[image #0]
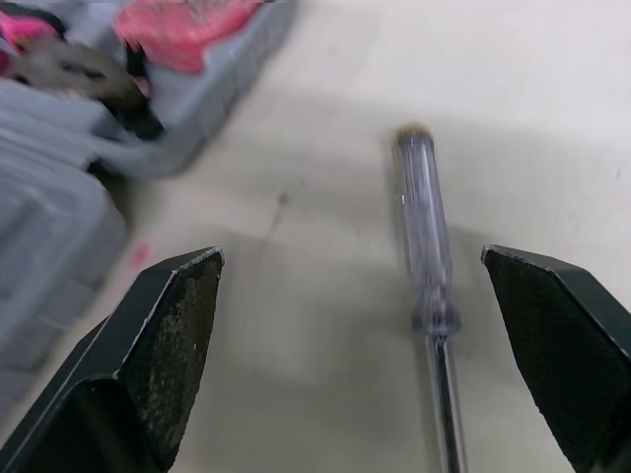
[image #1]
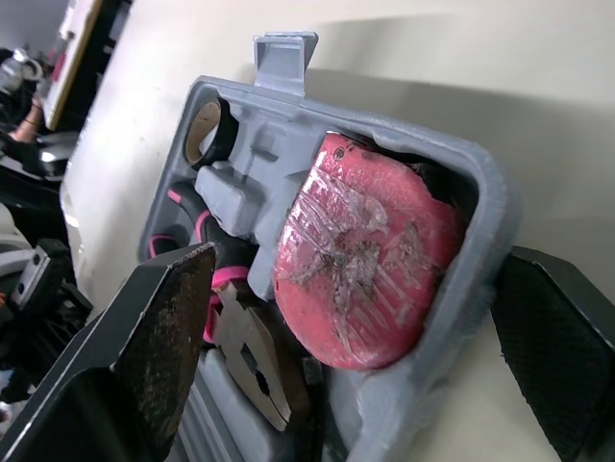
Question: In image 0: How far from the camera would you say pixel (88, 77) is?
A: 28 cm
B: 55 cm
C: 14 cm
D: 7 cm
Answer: C: 14 cm

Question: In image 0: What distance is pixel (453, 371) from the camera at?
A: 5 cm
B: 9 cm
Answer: B: 9 cm

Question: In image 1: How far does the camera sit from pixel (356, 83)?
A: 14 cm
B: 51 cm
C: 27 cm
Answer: A: 14 cm

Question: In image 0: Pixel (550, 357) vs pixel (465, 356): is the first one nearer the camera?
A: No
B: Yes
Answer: B: Yes

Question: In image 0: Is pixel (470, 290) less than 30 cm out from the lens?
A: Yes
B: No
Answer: A: Yes

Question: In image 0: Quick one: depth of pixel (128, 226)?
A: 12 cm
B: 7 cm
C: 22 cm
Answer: A: 12 cm

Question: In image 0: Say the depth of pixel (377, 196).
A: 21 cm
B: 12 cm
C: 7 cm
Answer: B: 12 cm

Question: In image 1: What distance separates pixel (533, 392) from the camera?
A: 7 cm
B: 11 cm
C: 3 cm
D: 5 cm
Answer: A: 7 cm

